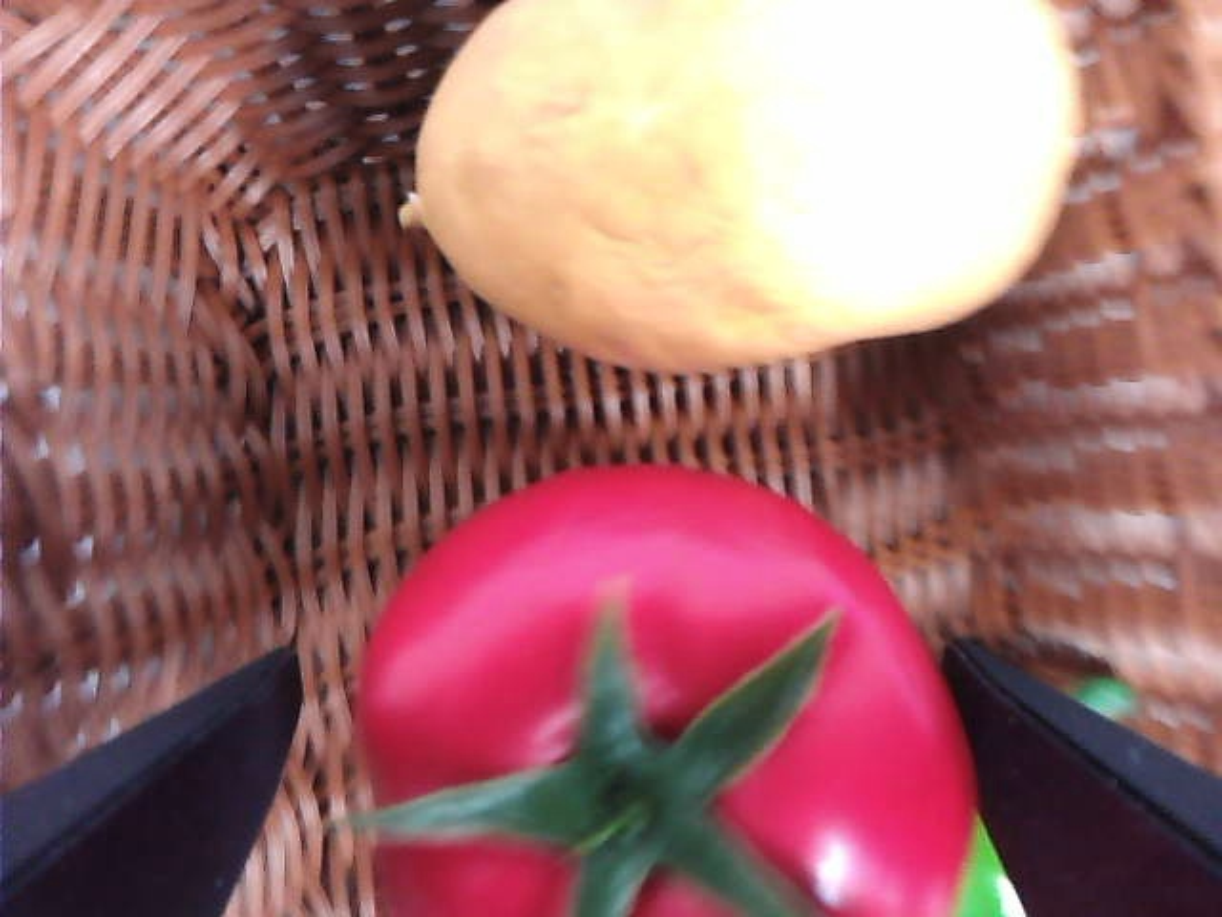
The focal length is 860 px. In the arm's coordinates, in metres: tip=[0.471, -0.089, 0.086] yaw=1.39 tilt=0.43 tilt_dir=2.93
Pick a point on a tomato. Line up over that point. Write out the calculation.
Tomato: pixel (659, 709)
Where the gripper would land: (632, 668)
Error right in the picture ≈ 0.002 m
Error up in the picture ≈ -0.001 m
Picture right, in the arm's axes = (cos(yaw), sin(yaw)) = (cos(1.39), sin(1.39)) = (0.180, 0.984)
Picture up, in the arm's axes = (-sin(yaw), cos(yaw)) = (-0.984, 0.180)
Move = error right × picture right + error up × picture up = 0.002 × (0.180, 0.984) + (-0.001) × (-0.984, 0.180) = (0.001, 0.002) m
New position = tip + move = (0.471, -0.089) + (0.001, 0.002) = (0.472, -0.087) m
Length of the move = √(0.001² + 0.002²) = 0.002 m
Already lined up (within 0.02 m)? 0.002 < 0.02, so yes
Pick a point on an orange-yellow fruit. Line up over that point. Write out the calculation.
Orange-yellow fruit: pixel (755, 161)
Where the gripper would land: (632, 668)
Error right in the picture ≈ 0.014 m
Error up in the picture ≈ 0.065 m
Picture right, in the arm's axes = (cos(yaw), sin(yaw)) = (cos(1.39), sin(1.39)) = (0.180, 0.984)
Picture up, in the arm's axes = (-sin(yaw), cos(yaw)) = (-0.984, 0.180)
Move = error right × picture right + error up × picture up = 0.014 × (0.180, 0.984) + 0.065 × (-0.984, 0.180) = (-0.061, 0.025) m
New position = tip + move = (0.471, -0.089) + (-0.061, 0.025) = (0.410, -0.064) m
Length of the move = √((-0.061)² + 0.025²) = 0.066 m
Already lined up (within 0.02 m)? 0.066 ≥ 0.02, so no
